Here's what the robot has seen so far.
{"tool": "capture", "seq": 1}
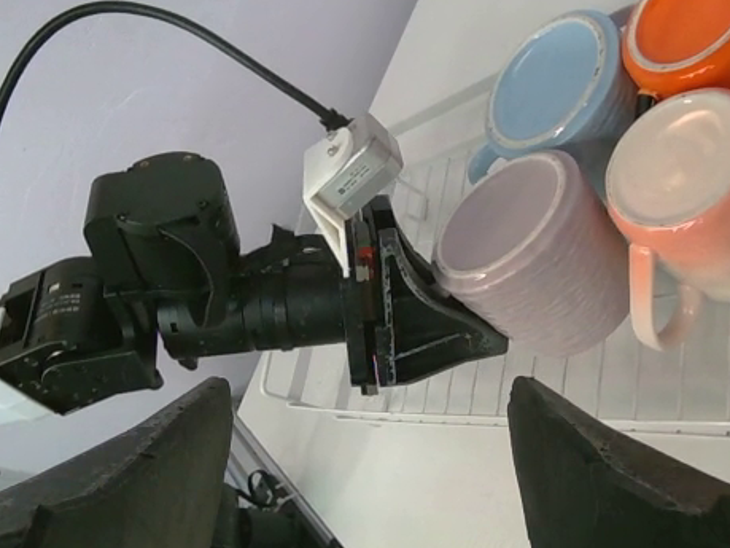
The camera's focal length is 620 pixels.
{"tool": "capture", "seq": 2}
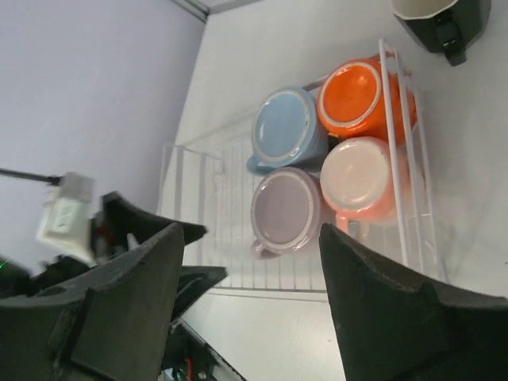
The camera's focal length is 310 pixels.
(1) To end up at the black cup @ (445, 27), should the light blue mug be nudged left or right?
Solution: right
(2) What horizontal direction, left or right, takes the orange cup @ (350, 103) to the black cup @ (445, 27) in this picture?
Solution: right
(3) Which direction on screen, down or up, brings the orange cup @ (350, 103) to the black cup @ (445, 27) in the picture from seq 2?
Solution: up
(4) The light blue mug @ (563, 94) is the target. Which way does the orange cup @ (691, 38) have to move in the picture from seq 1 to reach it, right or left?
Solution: left
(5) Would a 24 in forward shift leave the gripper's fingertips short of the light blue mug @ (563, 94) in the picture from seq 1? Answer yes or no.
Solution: no
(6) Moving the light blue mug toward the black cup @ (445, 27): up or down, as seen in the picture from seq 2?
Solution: up
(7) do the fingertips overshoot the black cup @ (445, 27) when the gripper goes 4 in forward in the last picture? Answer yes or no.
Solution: no
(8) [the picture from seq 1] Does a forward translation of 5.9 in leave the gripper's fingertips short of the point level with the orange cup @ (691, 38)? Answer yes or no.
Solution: yes
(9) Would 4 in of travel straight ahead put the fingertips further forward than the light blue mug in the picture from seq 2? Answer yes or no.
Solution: no
